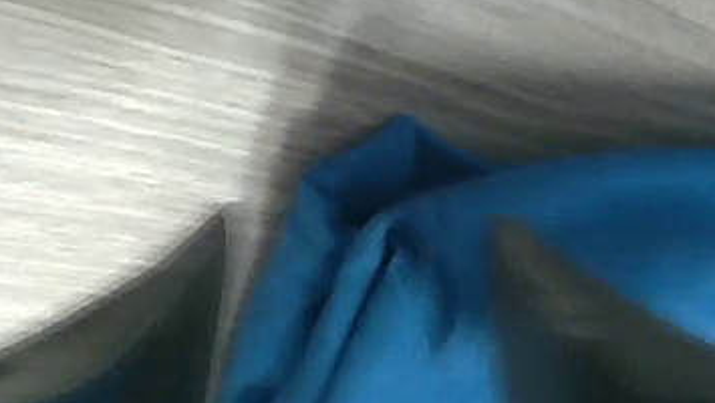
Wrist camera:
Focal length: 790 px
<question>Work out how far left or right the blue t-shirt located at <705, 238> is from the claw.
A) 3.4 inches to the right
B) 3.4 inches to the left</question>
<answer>A</answer>
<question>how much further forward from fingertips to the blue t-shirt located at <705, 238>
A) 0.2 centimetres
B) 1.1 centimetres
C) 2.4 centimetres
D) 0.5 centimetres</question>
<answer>C</answer>
